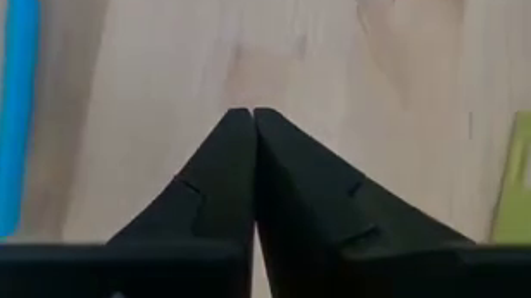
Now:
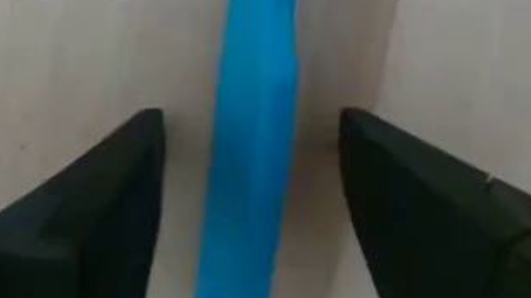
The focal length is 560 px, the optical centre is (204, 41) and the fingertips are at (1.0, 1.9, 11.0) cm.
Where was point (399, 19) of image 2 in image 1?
[111, 7]
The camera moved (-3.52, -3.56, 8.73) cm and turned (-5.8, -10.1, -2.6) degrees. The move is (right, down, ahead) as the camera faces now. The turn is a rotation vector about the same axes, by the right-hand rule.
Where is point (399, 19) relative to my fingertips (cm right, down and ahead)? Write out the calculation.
Same point in image 1: (111, 7)
Lens distortion: small
Corrected for the turn = (111, 7) rotated by (5.8, 10.1, 2.6) degrees = (213, -52)
Disparity in x = 213 − 399 = -186 px
Pixels from centre = 213 − 204 = 9 px
Depth = (focal length × move right − pixels from centre × move ahead) ÷ disparity = (560 × (-3.52) − 9 × 8.73) ÷ (-186) = (-1971.2 − 78.57) ÷ (-186) = -2049.77 ÷ (-186) = 11.0 cm
Right of the camera = (x − centre x) × depth ÷ focal length = (399 − 204) × 11.0 ÷ 560 = 3.8 cm
Down from the camera = (y − centre y) × depth ÷ focal length = (19 − 41) × 11.0 ÷ 560 = -0.4 cm
From the fingertips = (right, down, depth) − fingertips = (3.8, -0.4, 11.0) − (1.0, 1.9, 11.0) = (2.8, -2.3, 0.0) cm
Between the fingers? no
